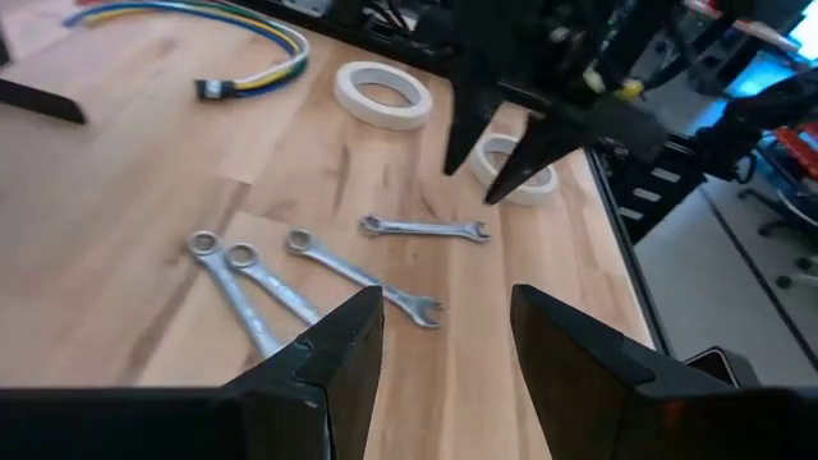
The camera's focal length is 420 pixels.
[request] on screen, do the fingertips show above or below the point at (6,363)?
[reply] Above.
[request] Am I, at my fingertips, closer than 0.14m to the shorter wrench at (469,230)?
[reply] No.
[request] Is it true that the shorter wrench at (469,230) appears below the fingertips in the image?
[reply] No.
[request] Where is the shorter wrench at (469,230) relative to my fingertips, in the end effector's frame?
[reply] Right 0.041m; down 0.070m; forward 0.258m.
